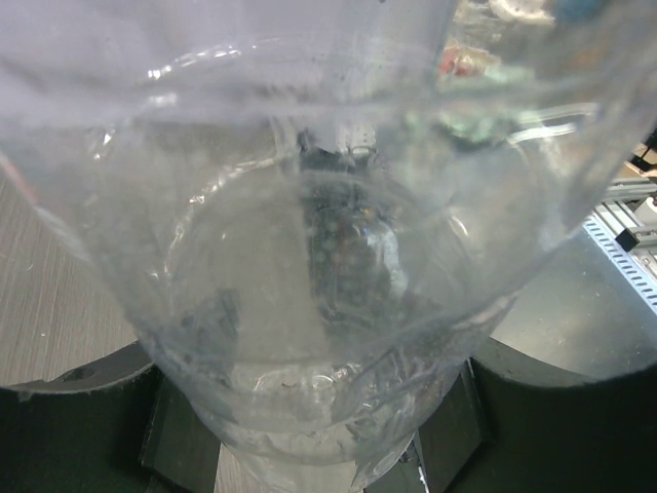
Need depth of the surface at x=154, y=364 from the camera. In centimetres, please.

Roughly 8.2 centimetres.

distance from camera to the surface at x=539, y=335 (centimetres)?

I'd estimate 50.2 centimetres.

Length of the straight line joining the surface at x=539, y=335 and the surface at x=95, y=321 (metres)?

0.520 metres or so.

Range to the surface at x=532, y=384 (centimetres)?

It's roughly 6.2 centimetres from the lens.

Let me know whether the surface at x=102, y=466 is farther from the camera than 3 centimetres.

yep

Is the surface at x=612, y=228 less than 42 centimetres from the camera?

nope

